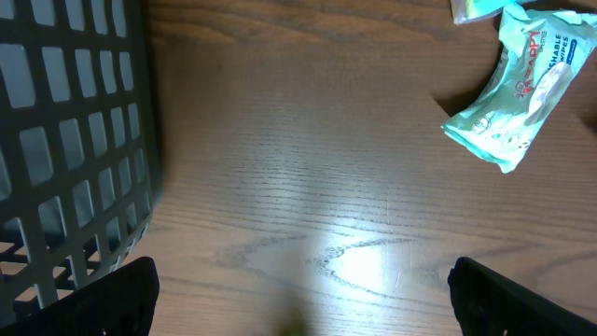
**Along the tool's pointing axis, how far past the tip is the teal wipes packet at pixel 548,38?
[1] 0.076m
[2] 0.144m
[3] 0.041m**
2

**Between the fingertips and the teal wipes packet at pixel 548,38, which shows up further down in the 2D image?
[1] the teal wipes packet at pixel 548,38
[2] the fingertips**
2

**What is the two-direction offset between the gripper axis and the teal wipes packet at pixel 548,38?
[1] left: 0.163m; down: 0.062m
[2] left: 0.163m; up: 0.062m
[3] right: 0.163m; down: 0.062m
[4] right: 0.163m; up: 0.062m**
4

